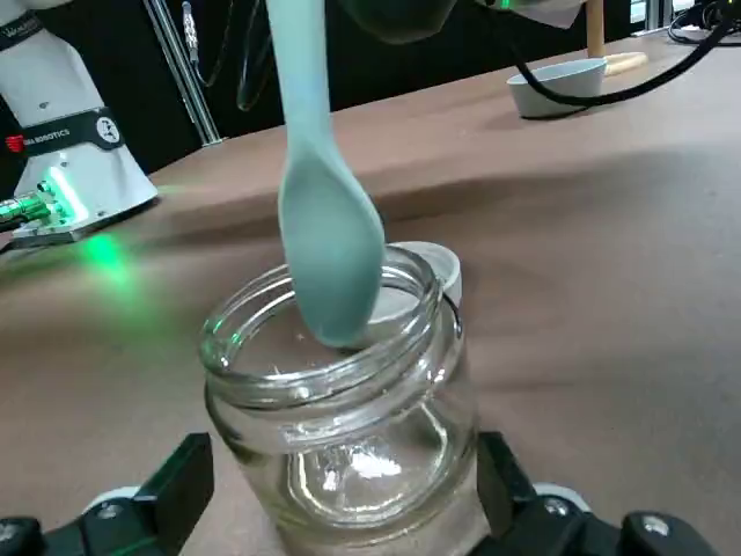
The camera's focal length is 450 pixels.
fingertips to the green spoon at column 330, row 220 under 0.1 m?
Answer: yes
